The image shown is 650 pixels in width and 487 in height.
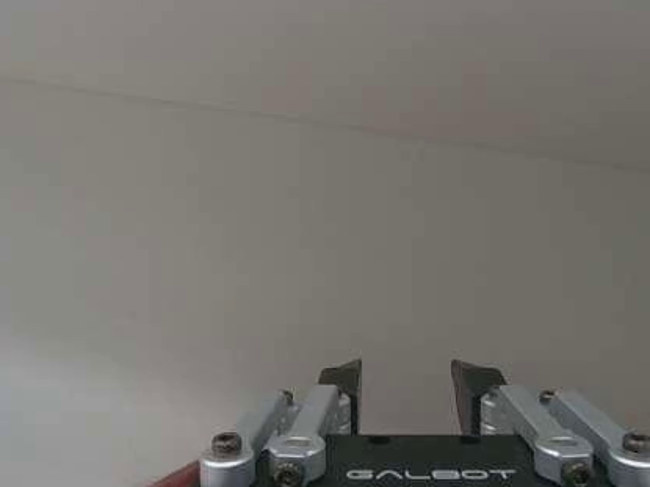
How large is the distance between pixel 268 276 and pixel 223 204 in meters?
0.058

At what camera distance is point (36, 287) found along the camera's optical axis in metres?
0.463

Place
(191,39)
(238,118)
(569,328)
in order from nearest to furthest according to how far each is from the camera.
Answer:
(191,39)
(569,328)
(238,118)

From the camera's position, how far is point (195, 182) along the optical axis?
0.428 meters

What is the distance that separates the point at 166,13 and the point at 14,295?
30.8 cm

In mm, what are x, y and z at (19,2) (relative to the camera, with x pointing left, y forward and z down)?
(128, 268, -102)

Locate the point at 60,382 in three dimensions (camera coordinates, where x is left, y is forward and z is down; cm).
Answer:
(18.9, 45.9, 10.0)

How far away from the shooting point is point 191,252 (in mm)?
429

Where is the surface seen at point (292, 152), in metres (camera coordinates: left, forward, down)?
(0.021, 0.407, -0.059)

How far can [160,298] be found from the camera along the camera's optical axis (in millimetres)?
436

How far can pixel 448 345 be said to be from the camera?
37.9 cm

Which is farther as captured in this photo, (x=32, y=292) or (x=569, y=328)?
(x=32, y=292)

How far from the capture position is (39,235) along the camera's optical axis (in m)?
0.461

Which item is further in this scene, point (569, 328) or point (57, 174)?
point (57, 174)

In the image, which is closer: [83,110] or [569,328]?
[569,328]

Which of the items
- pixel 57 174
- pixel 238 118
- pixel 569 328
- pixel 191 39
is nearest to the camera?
pixel 191 39

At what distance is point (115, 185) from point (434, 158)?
0.224 m

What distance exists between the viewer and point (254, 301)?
0.416 meters

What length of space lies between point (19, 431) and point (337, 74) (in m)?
0.370

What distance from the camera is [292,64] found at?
274 millimetres

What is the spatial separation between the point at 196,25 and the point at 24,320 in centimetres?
31.0

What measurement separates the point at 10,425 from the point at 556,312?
1.307ft

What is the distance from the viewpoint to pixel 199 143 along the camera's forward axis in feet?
1.395
